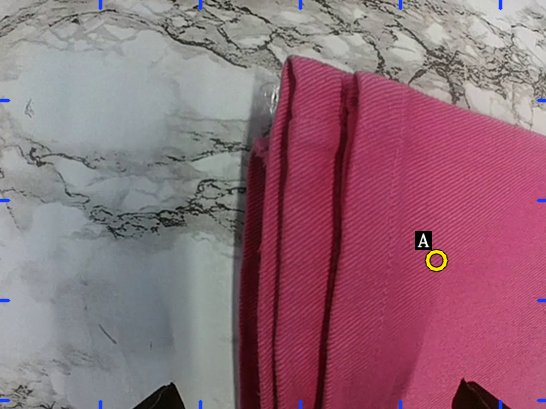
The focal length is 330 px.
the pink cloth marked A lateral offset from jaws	4.6 centimeters to the right
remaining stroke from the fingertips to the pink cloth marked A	4.4 centimeters
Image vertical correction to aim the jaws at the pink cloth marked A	Up
